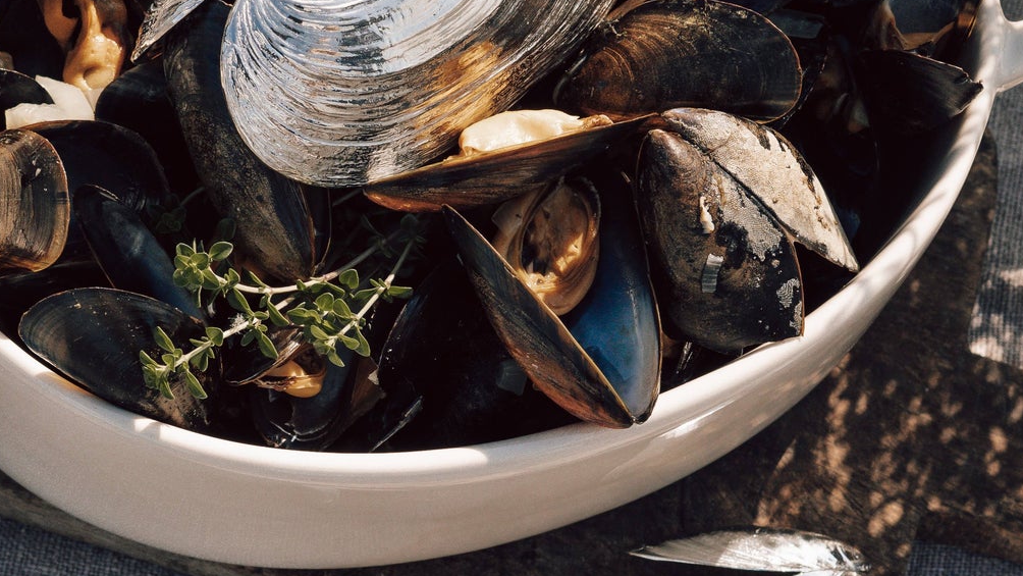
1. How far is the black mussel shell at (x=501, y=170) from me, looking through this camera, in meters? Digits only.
0.443
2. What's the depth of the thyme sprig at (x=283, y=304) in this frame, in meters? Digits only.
0.462
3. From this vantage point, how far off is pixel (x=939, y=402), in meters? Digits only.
0.584
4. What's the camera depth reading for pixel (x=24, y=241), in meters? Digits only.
0.457
